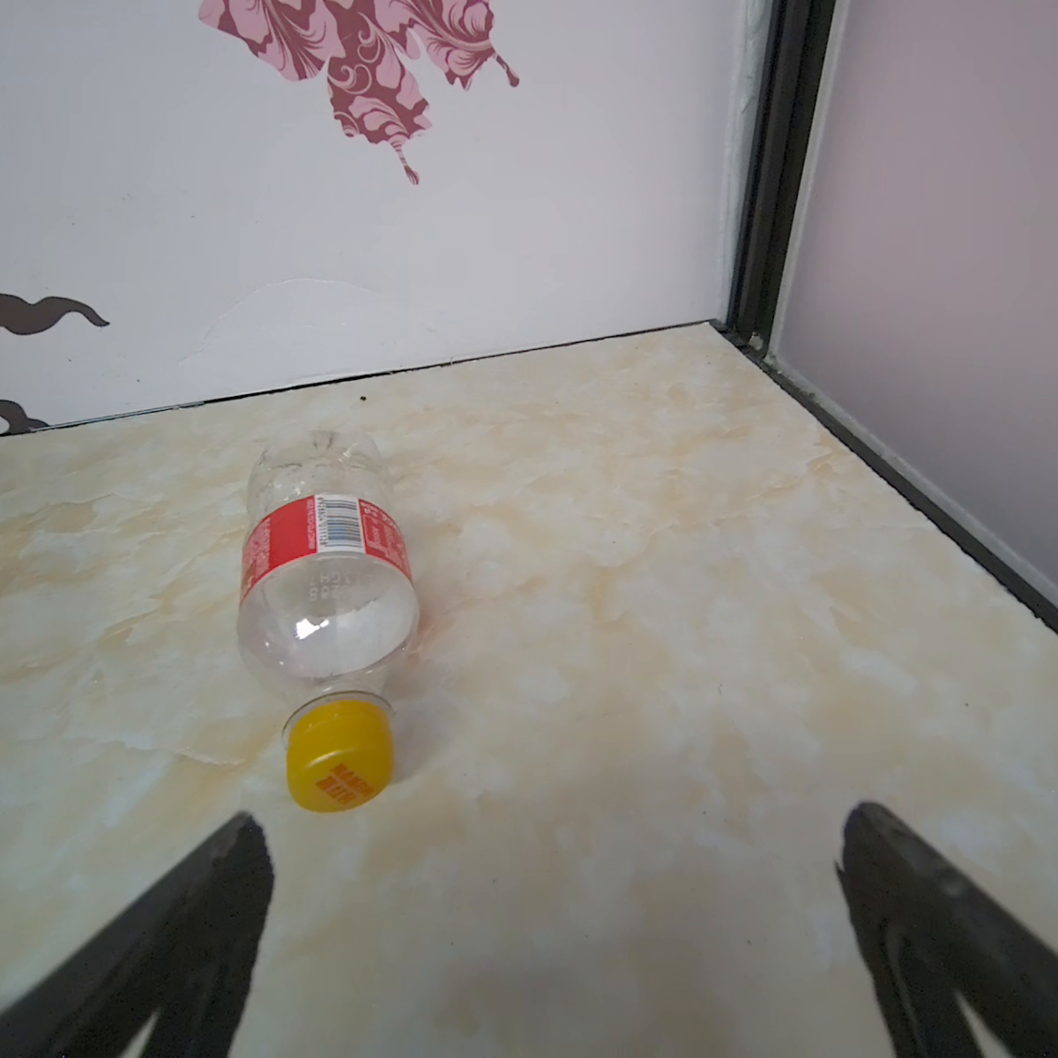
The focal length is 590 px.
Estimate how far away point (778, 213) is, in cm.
45.7
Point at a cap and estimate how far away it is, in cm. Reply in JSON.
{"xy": [340, 751], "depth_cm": 16.8}
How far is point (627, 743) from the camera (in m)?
0.211
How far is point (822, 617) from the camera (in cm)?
24.9
